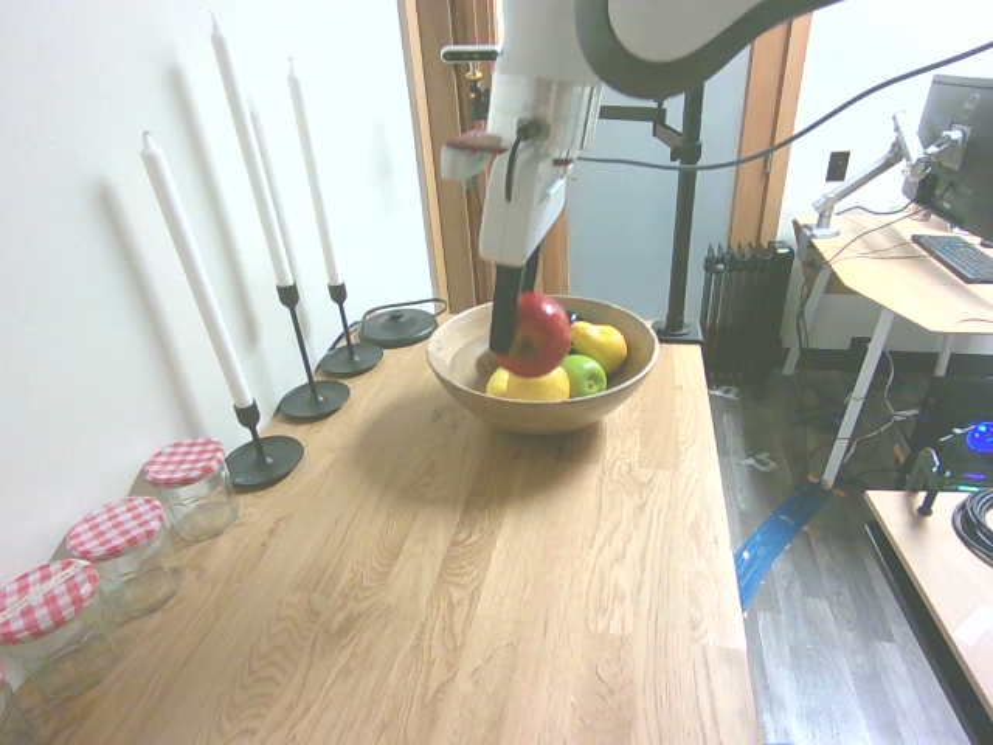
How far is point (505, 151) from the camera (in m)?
0.438
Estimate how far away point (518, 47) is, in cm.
44.3
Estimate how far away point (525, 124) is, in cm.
45.7
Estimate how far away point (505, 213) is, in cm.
43.5
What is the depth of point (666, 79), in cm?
35.1
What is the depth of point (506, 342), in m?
0.550
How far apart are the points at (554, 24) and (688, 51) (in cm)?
12.9
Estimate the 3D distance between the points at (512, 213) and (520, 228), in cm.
1.2
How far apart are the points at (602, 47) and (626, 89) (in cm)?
2.9
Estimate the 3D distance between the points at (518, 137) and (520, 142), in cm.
0.4
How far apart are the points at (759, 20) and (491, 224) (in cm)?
20.2
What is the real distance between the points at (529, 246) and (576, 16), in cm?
15.2
